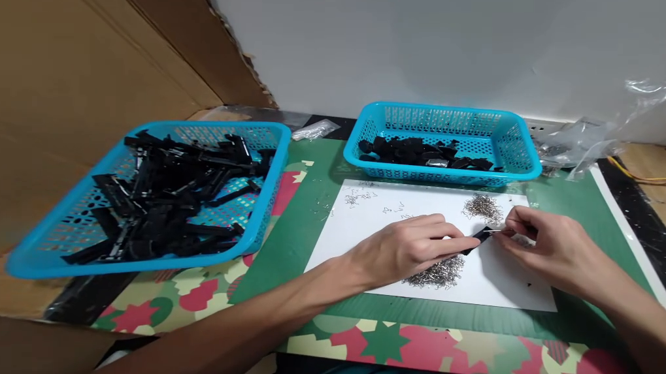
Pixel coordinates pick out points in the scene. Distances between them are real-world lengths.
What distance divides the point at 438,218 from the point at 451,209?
0.088m

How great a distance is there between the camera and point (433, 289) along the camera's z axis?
0.206 metres

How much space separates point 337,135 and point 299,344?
0.423m

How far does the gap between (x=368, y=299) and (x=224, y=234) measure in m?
0.199

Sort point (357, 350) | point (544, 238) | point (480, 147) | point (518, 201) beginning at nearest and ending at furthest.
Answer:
point (544, 238)
point (357, 350)
point (518, 201)
point (480, 147)

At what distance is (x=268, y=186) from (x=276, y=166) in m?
0.042

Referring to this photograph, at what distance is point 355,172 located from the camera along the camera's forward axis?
36.3cm

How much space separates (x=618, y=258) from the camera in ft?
0.535

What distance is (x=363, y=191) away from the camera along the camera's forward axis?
332 mm

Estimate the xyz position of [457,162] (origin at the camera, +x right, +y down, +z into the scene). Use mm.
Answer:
(170, -48, 263)

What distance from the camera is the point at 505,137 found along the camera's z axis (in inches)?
12.75

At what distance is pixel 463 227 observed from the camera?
248 millimetres

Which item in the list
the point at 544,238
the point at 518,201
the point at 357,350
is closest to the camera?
the point at 544,238

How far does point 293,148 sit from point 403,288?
14.19 inches

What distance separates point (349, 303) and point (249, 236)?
143 mm

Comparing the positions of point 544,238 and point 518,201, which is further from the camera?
point 518,201

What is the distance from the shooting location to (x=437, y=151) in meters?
0.277

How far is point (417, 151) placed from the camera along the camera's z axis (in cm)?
28.1

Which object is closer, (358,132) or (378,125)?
(358,132)

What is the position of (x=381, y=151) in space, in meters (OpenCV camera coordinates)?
(0.071, -0.072, 0.315)

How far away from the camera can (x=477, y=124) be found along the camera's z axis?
0.350 metres

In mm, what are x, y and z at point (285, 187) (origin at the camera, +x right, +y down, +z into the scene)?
(-68, 3, 370)
